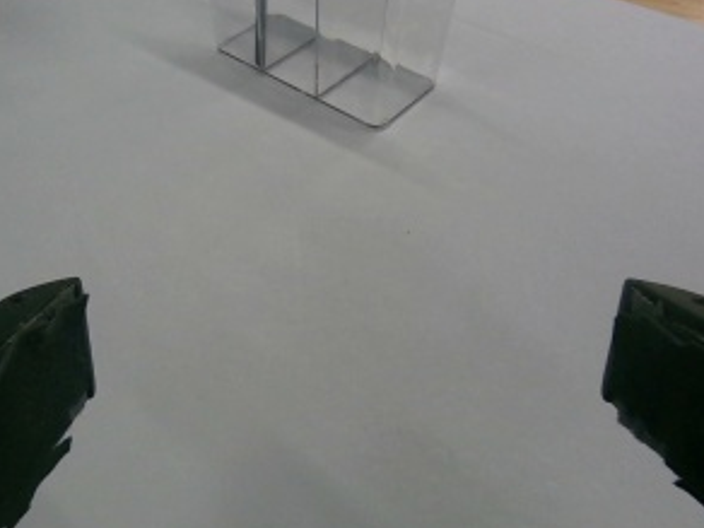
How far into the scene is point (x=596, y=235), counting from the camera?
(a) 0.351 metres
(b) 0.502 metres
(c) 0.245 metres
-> c
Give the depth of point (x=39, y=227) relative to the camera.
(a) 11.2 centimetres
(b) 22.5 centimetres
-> b
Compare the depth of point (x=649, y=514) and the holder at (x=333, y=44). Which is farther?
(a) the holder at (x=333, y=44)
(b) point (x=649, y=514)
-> a
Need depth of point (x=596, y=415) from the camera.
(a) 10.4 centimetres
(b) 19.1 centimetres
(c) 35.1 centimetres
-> b
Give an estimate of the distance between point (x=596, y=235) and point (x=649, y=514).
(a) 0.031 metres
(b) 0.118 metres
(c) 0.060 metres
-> b
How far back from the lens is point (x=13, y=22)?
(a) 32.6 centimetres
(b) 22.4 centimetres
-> a
